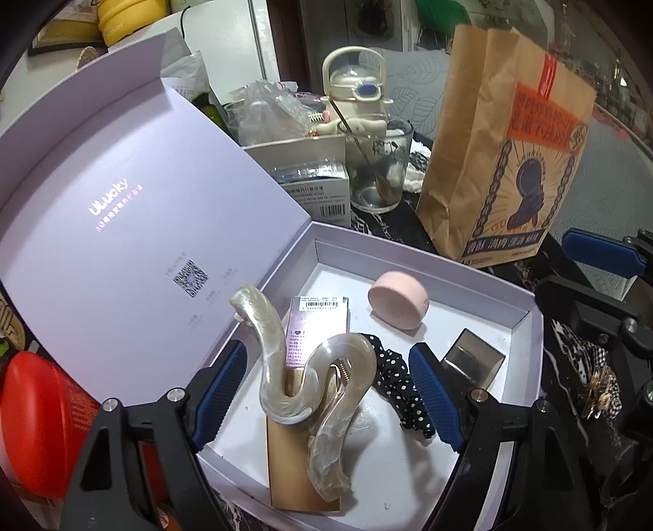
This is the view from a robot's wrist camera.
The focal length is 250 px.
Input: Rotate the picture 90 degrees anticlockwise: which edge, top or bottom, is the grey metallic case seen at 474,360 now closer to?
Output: top
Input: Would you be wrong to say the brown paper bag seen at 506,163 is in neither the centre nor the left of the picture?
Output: no
